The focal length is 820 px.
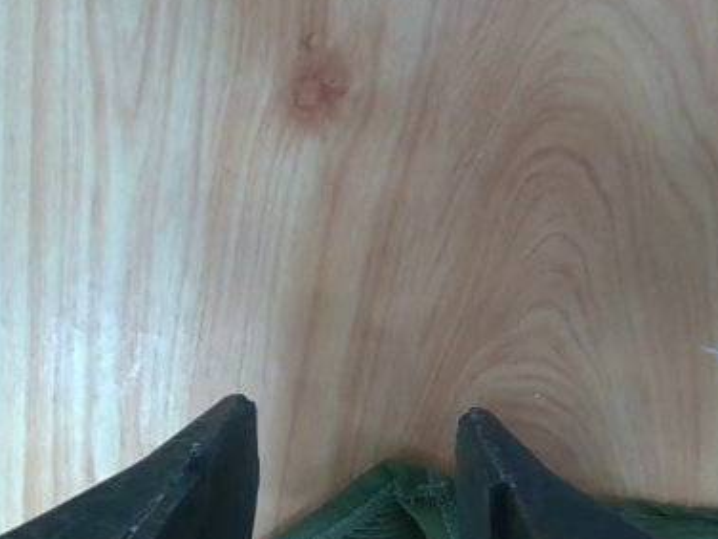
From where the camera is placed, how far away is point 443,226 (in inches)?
6.31

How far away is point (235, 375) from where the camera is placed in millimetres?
168

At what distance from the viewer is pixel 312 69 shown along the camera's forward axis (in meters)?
0.155

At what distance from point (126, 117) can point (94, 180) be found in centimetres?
1.4

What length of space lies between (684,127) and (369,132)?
0.060m

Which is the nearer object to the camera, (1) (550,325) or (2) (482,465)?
(2) (482,465)

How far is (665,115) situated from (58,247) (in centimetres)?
12.0

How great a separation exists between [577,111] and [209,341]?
0.085 m

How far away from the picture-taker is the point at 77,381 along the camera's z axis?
0.169 m

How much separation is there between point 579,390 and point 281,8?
0.311ft

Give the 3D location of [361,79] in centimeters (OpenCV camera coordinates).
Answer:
(0.1, -3.5, 15.5)

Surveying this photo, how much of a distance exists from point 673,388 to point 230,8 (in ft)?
0.377

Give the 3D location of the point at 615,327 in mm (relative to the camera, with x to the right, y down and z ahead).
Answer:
(52, 12, 164)

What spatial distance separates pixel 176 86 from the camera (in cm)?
15.6

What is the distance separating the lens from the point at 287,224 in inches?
6.34

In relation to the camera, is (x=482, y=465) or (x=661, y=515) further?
(x=661, y=515)

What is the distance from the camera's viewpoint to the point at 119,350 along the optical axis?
0.548ft

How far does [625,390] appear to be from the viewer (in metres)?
0.167

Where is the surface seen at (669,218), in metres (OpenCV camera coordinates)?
(0.061, -0.010, 0.159)

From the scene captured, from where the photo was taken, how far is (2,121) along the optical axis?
0.158m

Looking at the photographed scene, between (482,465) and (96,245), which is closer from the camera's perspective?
(482,465)
